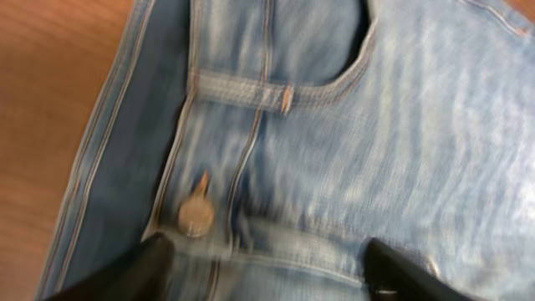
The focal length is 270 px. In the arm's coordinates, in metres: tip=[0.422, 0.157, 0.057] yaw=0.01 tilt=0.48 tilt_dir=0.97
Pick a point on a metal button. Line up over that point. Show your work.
Metal button: pixel (196, 211)
Spot straight below the gripper: (234, 203)
Offset right in the picture ≈ -0.021 m
Offset up in the picture ≈ -0.003 m
Picture right, in the arm's axes = (cos(yaw), sin(yaw)) = (cos(0.01), sin(0.01)) = (1.000, 0.010)
Picture up, in the arm's axes = (-sin(yaw), cos(yaw)) = (-0.010, 1.000)
Move = offset right × picture right + offset up × picture up = -0.021 × (1.000, 0.010) + (-0.003) × (-0.010, 1.000) = (-0.021, -0.003) m
Target = tip + move = (0.422, 0.157) + (-0.021, -0.003) = (0.401, 0.154) m
Distance to move = √((-0.021)² + (-0.003)²) = 0.021 m
Lined up before the move (within 0.02 m)? 0.021 ≥ 0.02, so no
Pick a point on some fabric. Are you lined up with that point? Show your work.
Fabric: pixel (349, 112)
Spot straight below the gripper: (234, 203)
Offset right in the picture ≈ 0.076 m
Offset up in the picture ≈ 0.053 m
Picture right, in the arm's axes = (cos(yaw), sin(yaw)) = (cos(0.01), sin(0.01)) = (1.000, 0.010)
Picture up, in the arm's axes = (-sin(yaw), cos(yaw)) = (-0.010, 1.000)
Move = offset right × picture right + offset up × picture up = 0.076 × (1.000, 0.010) + 0.053 × (-0.010, 1.000) = (0.075, 0.054) m
Target = tip + move = (0.422, 0.157) + (0.075, 0.054) = (0.497, 0.211) m
Distance to move = √(0.075² + 0.054²) = 0.092 m
Lined up (within 0.02 m)? 0.092 ≥ 0.02, so no
